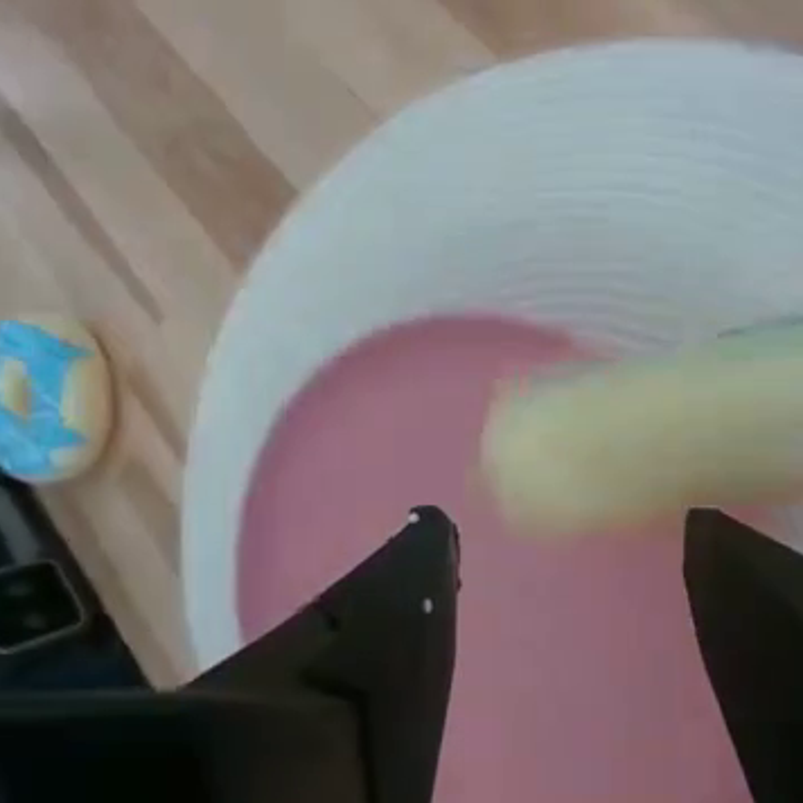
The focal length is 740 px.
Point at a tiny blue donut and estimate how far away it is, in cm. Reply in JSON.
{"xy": [41, 371], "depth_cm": 33.1}
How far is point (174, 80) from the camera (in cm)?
31.6
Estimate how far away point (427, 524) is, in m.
0.099
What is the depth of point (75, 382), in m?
0.331
